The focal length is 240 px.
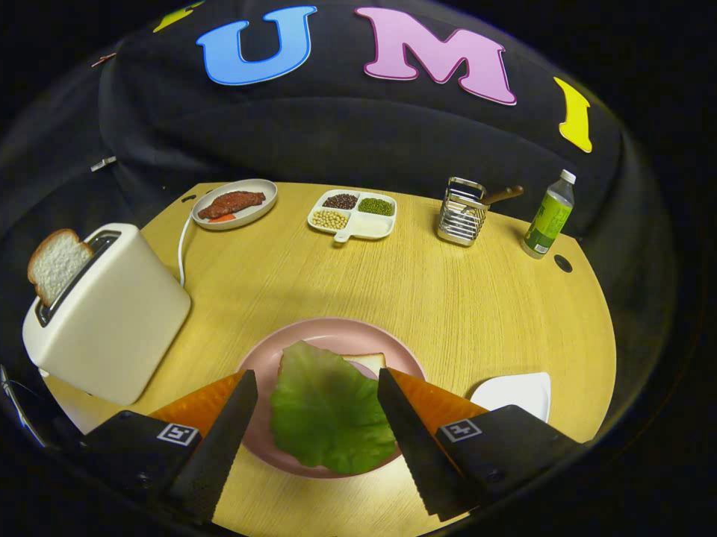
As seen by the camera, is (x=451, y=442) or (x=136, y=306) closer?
(x=451, y=442)

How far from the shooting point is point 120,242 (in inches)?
6.36

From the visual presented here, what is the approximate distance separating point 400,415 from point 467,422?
0.04 metres

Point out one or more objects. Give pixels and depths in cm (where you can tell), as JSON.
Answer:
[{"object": "metal rack", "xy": [461, 212], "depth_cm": 39.3}, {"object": "green bottle", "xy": [548, 215]}, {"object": "pink plate", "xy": [321, 332], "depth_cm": 26.5}, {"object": "green lettuce leaf", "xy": [325, 410]}, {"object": "cream toaster", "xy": [108, 313]}, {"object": "white tray", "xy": [516, 393]}]

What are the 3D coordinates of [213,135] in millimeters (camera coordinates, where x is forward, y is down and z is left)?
(523, -461, 399)

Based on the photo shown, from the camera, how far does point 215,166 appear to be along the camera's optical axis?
61.3 cm

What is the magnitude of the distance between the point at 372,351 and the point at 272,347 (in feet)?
0.36

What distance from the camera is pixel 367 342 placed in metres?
0.26

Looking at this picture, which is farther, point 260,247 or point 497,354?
point 260,247

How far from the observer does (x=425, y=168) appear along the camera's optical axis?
0.56m

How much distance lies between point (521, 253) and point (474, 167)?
279mm

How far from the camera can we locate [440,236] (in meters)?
0.44

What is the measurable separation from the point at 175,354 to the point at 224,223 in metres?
0.30

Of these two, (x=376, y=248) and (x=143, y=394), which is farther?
(x=376, y=248)

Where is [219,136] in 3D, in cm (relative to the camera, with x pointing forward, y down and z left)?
(52.7, -45.3, 37.8)

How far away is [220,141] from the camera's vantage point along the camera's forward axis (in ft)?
1.78

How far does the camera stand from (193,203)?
567 millimetres

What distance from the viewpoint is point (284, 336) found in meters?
0.25
